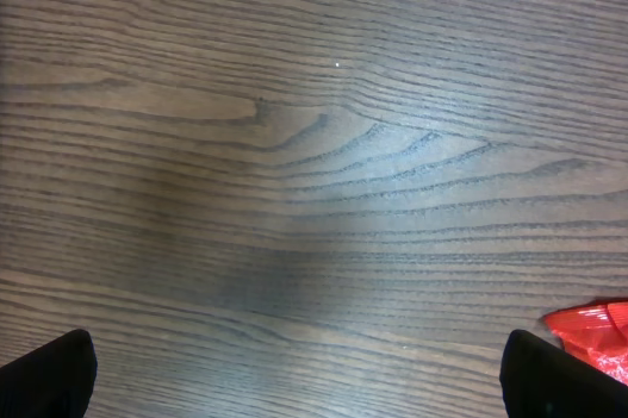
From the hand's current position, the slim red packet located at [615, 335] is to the right.
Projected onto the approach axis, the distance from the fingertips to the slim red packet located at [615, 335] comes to 10.5 centimetres.
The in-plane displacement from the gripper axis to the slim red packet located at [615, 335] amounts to 19.5 centimetres right and 9.4 centimetres down.
